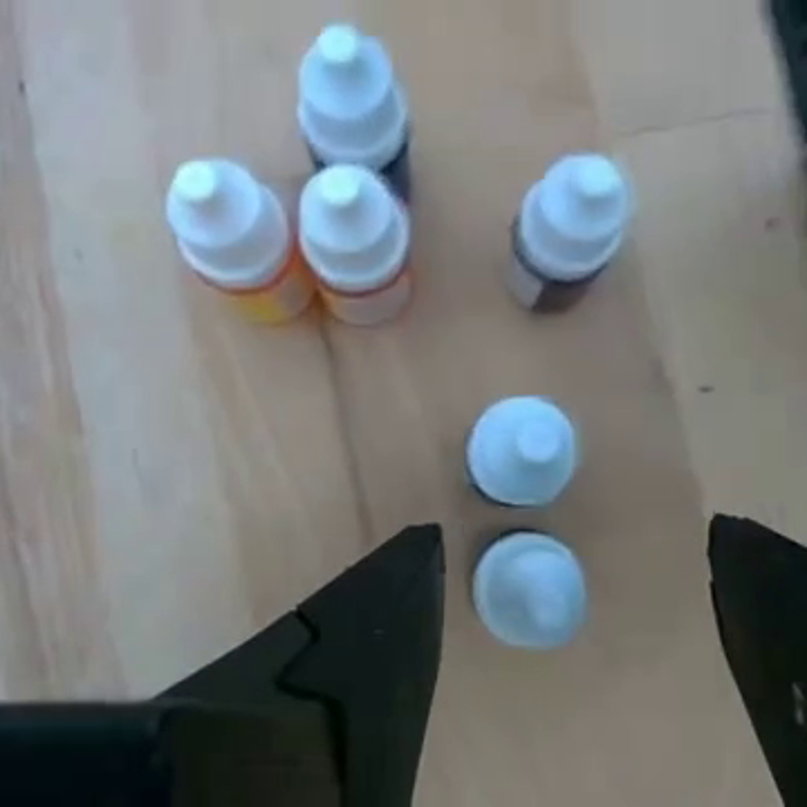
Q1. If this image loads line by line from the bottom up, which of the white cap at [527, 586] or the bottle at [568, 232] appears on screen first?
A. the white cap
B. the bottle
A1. A

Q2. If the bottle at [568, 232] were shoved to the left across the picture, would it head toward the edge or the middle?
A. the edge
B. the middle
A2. B

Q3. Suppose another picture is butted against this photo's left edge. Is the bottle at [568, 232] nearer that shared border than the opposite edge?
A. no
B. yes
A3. A

